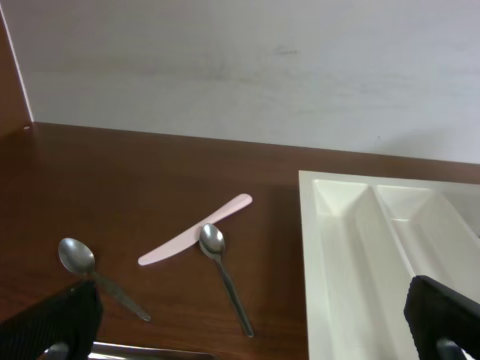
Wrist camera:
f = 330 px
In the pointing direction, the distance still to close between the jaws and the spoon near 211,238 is 8.5 inches.
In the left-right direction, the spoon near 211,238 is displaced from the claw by 1.9 inches left.
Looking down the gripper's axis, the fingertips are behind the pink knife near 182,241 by 9.0 inches.
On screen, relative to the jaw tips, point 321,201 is higher.
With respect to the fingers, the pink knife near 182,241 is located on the left.
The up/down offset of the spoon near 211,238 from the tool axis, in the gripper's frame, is 5.4 inches down.
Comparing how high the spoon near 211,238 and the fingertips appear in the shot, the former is higher.
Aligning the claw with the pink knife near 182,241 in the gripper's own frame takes 3.3 inches left and 5.9 inches down.
